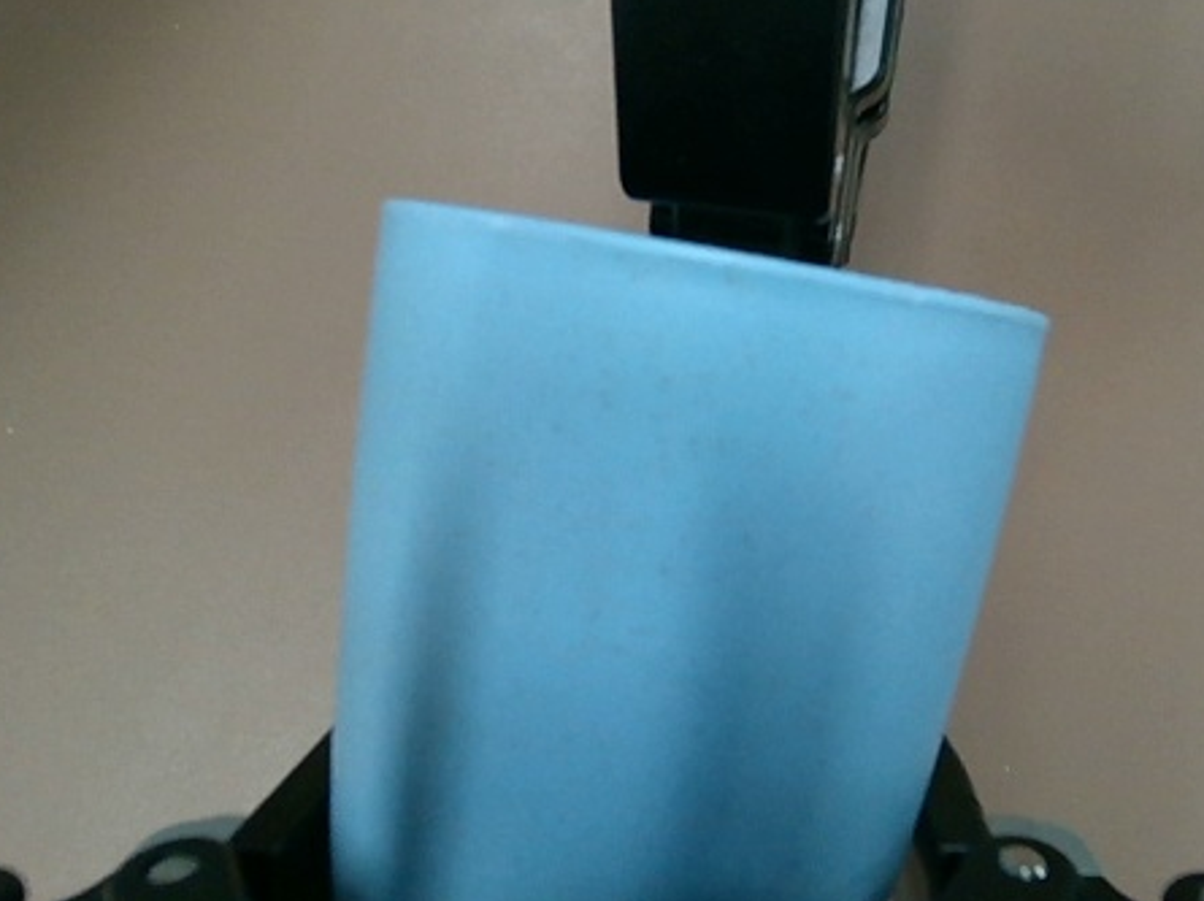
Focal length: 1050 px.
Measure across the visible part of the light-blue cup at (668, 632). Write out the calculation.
True size ≈ 6.4 cm
Edges: (348, 586), (959, 674)
Size in pixels = √((959 - 348)² + (674 - 586)²) = 617 px
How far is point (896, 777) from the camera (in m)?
0.109
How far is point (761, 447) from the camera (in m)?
0.090
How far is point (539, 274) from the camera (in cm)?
8.7
